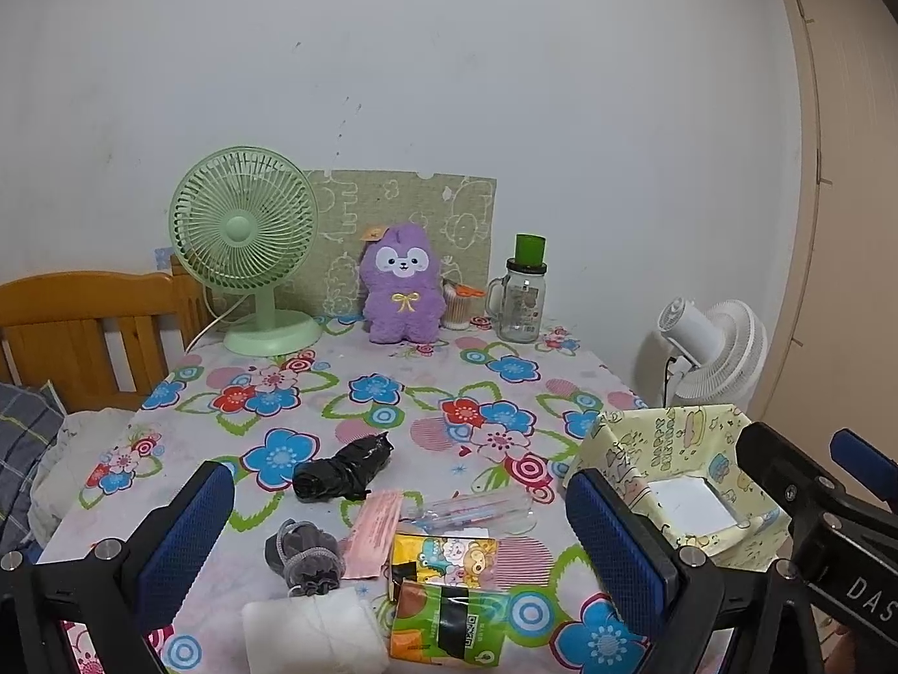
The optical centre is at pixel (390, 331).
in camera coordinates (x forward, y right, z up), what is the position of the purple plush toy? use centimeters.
67.3, 0.2, 14.0
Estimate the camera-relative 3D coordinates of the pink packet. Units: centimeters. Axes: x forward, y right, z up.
27.6, -2.4, -15.6
